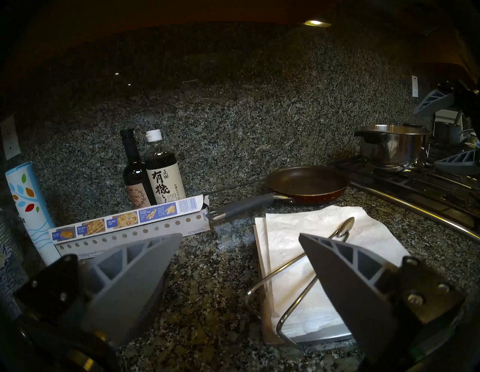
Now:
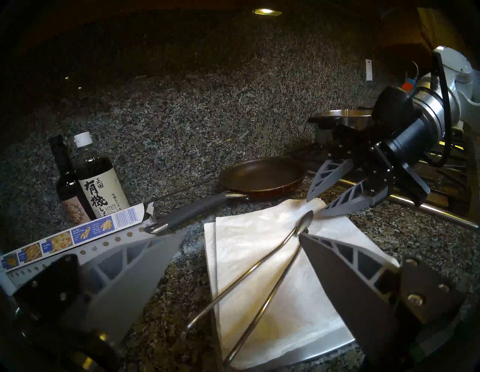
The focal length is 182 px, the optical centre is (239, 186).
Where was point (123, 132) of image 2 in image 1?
[185, 132]
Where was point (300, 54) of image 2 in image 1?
[349, 68]
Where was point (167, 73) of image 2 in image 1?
[226, 83]
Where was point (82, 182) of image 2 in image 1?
[150, 171]
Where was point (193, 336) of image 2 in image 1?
[241, 308]
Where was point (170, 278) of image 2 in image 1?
[221, 260]
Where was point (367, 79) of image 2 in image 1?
[413, 95]
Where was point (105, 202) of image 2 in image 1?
[168, 190]
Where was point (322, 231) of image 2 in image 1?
[361, 235]
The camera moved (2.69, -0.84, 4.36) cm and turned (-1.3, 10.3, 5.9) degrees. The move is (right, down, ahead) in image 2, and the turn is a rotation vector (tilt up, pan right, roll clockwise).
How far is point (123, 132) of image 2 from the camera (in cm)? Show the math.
In image 1: (185, 132)
Lens distortion: too large to triangulate
Depth ≈ 38.7 cm
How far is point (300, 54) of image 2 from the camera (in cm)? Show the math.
In image 1: (349, 68)
Lens distortion: too large to triangulate
Depth ≈ 57.1 cm
